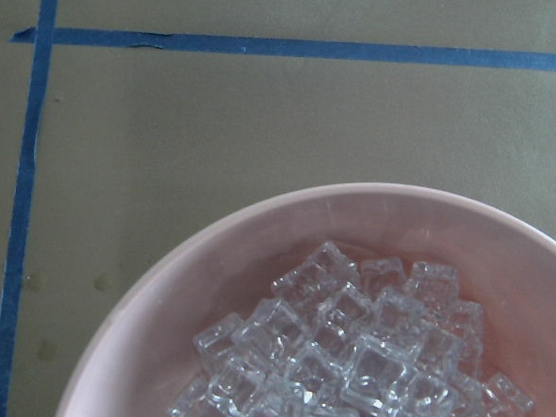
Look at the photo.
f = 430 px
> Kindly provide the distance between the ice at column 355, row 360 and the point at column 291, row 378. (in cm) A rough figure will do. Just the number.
3
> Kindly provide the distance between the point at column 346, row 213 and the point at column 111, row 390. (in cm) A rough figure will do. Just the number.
10
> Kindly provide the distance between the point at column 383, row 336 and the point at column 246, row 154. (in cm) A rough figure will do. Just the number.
12
